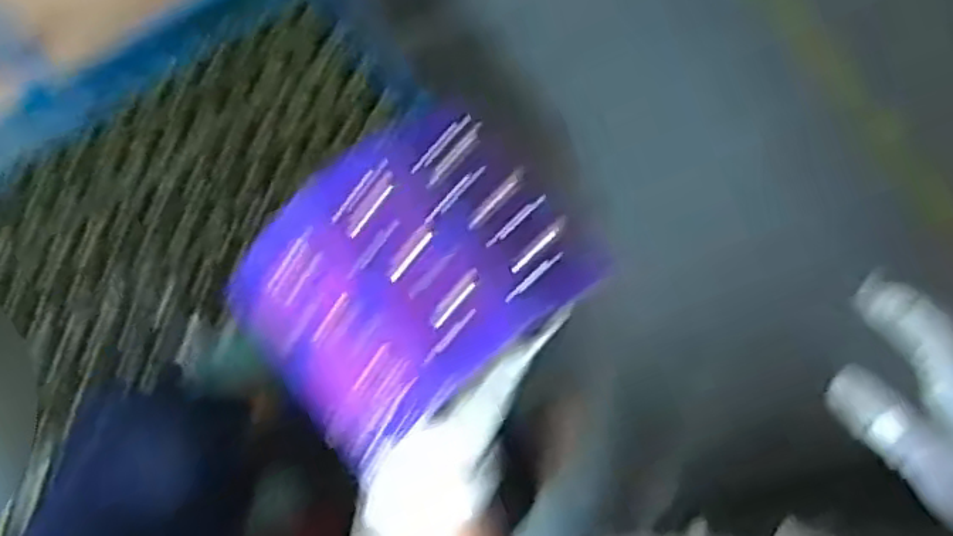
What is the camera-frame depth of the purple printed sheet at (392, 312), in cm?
42.0
